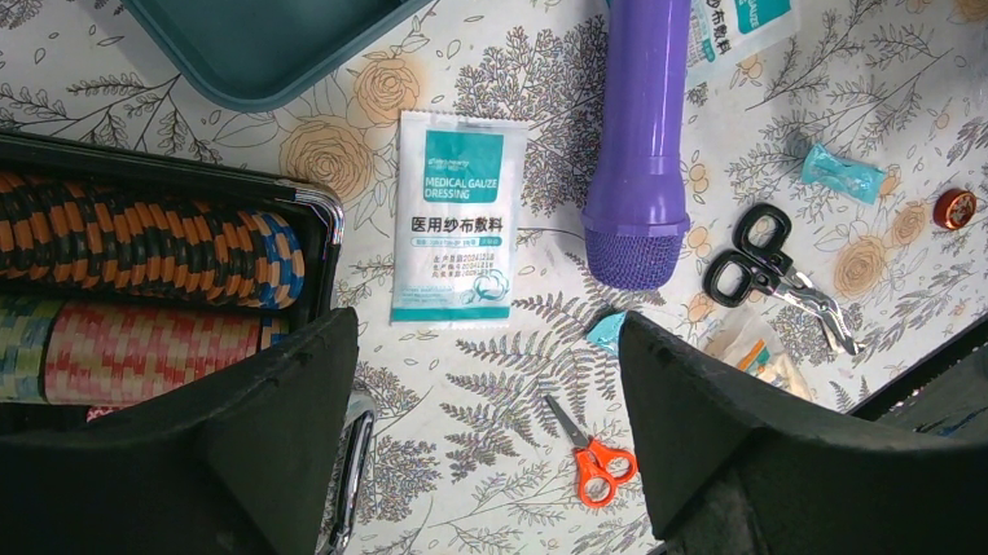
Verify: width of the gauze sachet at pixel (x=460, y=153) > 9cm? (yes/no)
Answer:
No
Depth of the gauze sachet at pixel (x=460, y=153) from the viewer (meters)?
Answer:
0.251m
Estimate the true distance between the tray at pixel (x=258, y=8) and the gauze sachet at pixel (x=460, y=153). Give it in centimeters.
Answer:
9.8cm
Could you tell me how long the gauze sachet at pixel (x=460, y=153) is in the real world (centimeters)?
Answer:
10.2cm
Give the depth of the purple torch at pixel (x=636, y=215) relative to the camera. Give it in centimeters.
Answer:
24.1cm
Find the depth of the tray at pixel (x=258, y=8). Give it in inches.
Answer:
8.3in
